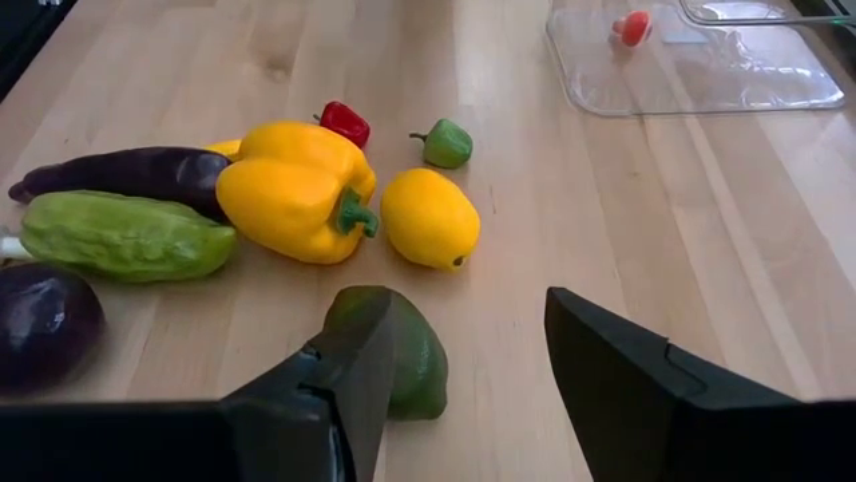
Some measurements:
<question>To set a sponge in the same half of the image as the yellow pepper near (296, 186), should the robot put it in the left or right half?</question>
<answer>left</answer>
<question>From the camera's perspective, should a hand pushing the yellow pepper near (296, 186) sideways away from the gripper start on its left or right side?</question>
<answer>right</answer>
